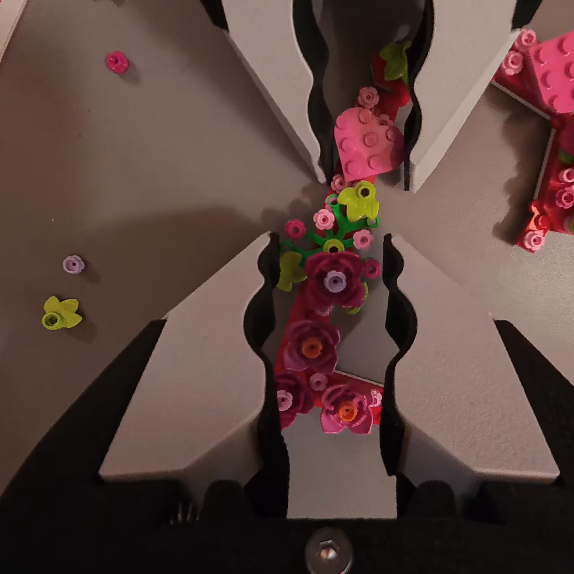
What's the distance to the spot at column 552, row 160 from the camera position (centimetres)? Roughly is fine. Its depth is about 14 centimetres.
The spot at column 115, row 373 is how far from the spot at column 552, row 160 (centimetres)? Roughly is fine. About 16 centimetres, straight-line.
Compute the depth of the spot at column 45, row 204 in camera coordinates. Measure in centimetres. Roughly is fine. It's 18 centimetres away.
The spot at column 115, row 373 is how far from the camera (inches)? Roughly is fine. Roughly 3 inches.
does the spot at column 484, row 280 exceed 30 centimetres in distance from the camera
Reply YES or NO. NO.
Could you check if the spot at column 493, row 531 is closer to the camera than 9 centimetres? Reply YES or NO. YES.
